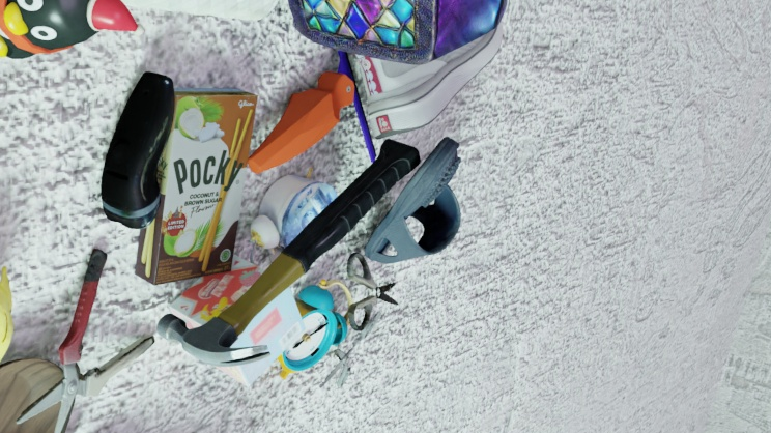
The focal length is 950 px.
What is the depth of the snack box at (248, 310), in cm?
99.6
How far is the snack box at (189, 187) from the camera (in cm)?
93.2
